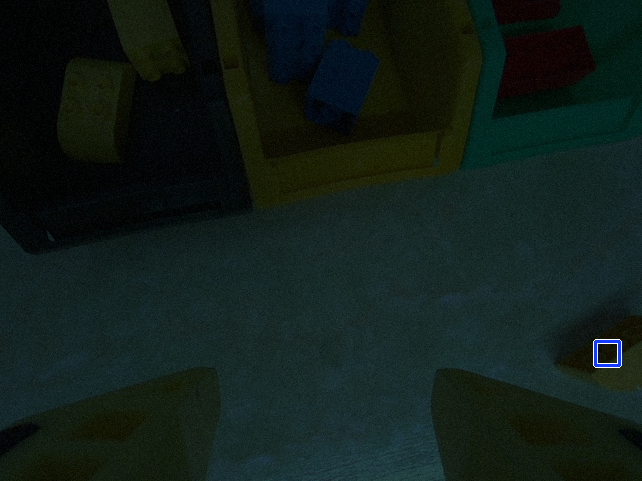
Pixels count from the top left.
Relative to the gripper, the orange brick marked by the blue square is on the right.
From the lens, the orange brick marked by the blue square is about 231 mm away.
